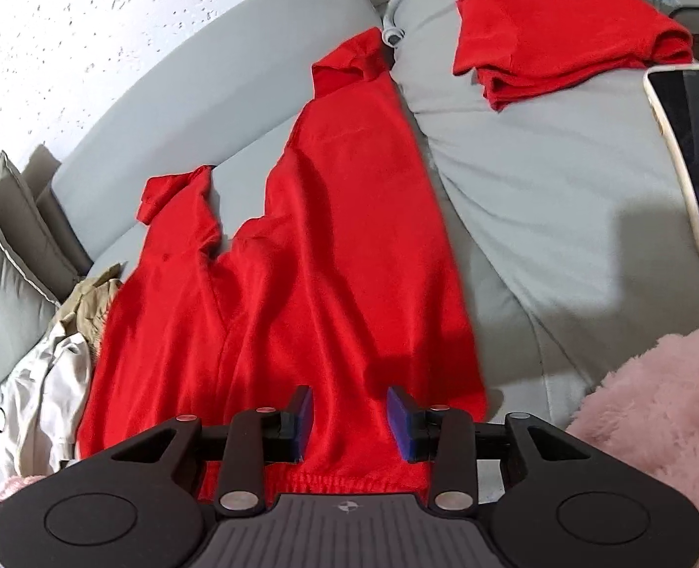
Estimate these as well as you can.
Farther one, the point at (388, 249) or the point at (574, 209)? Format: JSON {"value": "point at (388, 249)"}
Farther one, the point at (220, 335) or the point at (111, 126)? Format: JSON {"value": "point at (111, 126)"}
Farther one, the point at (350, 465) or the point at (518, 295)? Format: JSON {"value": "point at (518, 295)"}
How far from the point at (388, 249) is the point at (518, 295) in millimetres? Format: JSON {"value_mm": 95}
